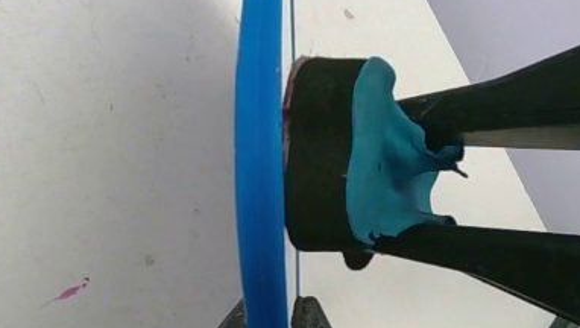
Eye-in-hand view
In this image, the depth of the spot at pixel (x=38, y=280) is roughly 25.3 centimetres.
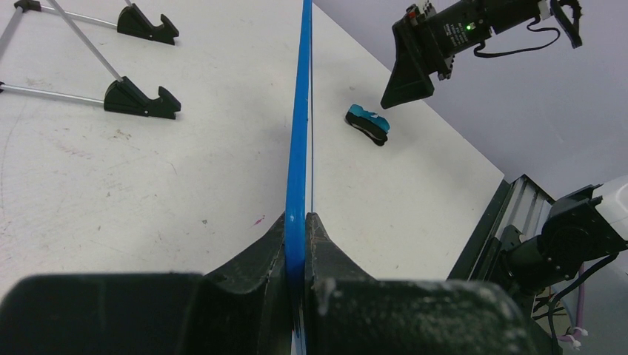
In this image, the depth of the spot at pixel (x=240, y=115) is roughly 42.1 centimetres.
